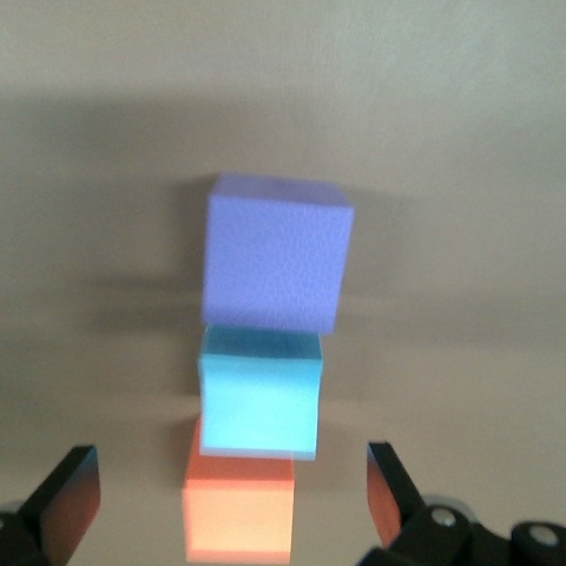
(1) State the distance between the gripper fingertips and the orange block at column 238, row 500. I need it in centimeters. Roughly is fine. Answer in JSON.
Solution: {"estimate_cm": 12}
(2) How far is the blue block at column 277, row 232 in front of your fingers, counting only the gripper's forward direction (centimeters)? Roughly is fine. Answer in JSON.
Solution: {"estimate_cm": 4}
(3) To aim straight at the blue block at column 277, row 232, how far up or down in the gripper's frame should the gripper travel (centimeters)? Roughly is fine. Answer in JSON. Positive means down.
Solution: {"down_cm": -8}
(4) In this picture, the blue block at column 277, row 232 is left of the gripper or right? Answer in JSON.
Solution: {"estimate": "right"}
